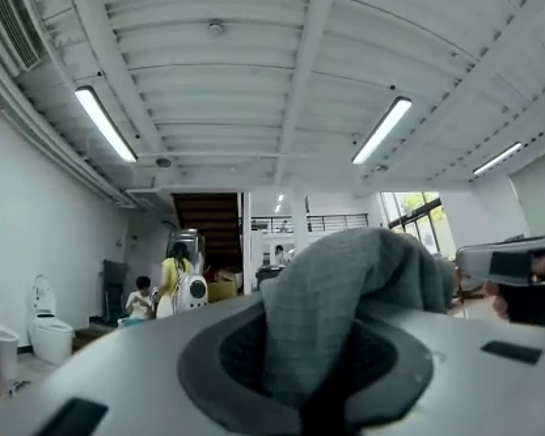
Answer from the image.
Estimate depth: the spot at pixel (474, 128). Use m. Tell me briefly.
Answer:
The camera sees the spot at pixel (474, 128) at a depth of 2.054 metres.
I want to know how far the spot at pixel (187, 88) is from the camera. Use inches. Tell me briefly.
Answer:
Measured from the camera, the spot at pixel (187, 88) is 66.5 inches away.
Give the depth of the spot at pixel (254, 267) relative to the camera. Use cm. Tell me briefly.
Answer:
The spot at pixel (254, 267) lies at roughly 436.5 centimetres from the camera.
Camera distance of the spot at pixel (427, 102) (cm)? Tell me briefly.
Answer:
The distance from the camera to the spot at pixel (427, 102) is 173.9 centimetres.
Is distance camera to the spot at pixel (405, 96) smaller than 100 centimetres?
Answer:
No.
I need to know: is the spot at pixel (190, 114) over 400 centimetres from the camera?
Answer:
No.
